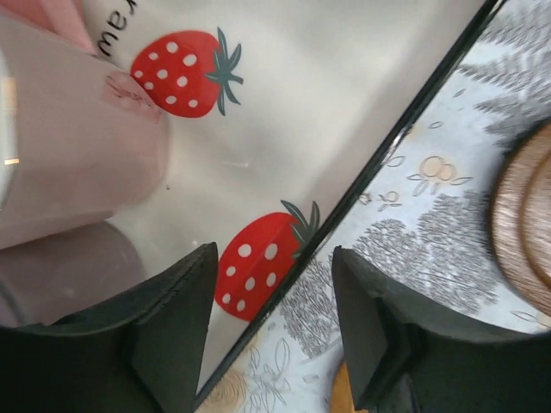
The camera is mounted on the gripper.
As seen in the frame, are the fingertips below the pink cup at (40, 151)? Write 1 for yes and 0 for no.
1
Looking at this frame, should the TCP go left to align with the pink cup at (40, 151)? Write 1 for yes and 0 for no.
1
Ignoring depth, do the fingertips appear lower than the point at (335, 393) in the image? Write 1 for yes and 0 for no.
0
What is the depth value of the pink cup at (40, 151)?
10.6 centimeters
